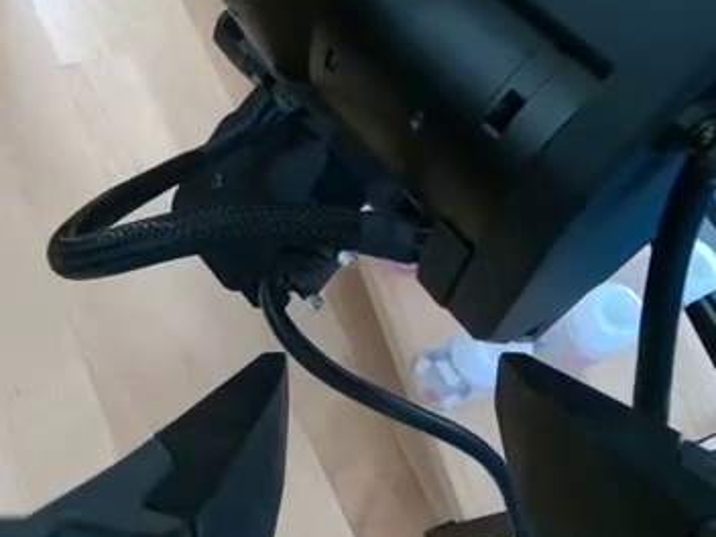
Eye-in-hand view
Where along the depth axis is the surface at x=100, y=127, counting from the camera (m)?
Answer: Roughly 0.394 metres
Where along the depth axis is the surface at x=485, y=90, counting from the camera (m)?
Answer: Roughly 0.103 metres
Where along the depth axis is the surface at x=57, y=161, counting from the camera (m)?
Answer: Roughly 0.376 metres
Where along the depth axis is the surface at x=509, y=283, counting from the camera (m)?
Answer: Roughly 0.113 metres
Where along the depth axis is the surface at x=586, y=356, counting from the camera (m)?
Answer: Roughly 0.331 metres
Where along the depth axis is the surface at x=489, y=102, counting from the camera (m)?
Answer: Roughly 0.102 metres
